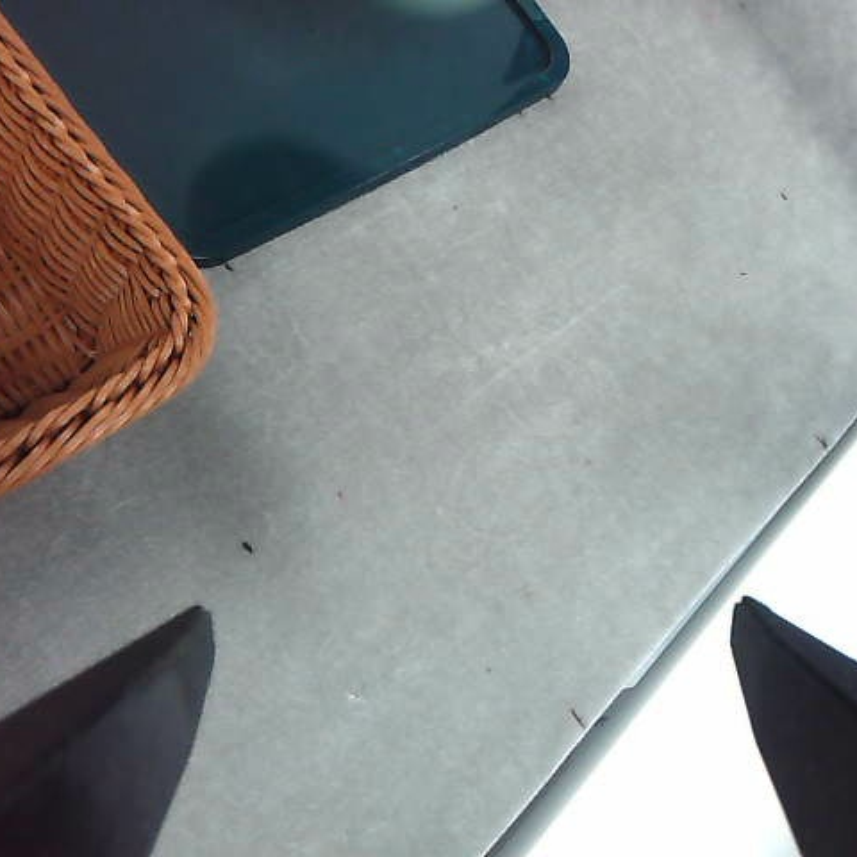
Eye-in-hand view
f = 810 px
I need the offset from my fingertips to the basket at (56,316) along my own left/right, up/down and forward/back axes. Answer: 16.1 centimetres to the left, 0.3 centimetres up and 20.1 centimetres forward.
